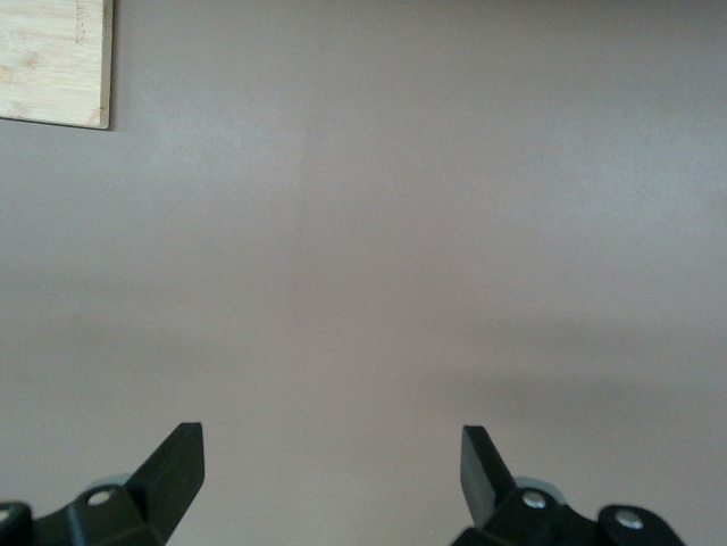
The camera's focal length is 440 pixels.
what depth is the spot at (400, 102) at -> 50.2 cm
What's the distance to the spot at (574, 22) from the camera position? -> 47.9 cm
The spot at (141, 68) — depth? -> 51.3 cm
